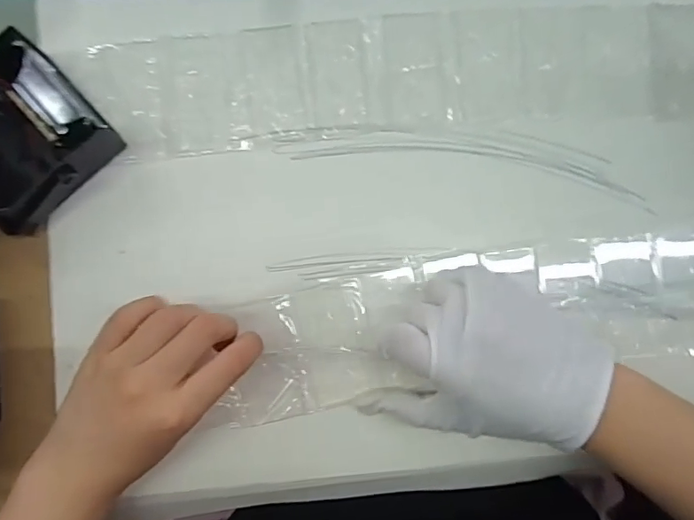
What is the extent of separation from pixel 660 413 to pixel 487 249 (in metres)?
0.141

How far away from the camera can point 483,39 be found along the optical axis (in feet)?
1.212

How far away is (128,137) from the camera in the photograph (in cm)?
34.3

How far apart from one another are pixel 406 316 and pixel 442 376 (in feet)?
0.136

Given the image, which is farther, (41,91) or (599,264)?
(599,264)

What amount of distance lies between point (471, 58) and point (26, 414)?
1.272 ft

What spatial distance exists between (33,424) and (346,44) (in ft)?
1.081

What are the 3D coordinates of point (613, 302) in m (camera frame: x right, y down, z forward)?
(0.183, 0.029, 0.358)

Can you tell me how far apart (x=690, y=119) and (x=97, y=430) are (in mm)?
435

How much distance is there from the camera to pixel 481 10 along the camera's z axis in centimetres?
37.1

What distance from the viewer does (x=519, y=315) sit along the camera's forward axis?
0.997 feet

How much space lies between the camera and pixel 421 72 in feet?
1.181

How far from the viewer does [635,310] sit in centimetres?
35.9

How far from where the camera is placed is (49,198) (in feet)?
1.011

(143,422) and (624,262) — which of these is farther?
(624,262)

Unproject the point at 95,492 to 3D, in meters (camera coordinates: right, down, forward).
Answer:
(-0.145, 0.134, 0.289)

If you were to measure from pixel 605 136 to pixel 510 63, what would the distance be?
0.278 feet

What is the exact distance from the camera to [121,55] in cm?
34.7

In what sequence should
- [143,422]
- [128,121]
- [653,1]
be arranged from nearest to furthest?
[143,422] < [128,121] < [653,1]

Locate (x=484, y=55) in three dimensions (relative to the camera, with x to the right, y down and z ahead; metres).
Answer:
(0.098, -0.146, 0.369)

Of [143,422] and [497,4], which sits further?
[497,4]

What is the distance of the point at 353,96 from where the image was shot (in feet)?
1.169

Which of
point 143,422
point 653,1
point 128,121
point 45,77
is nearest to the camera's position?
point 143,422
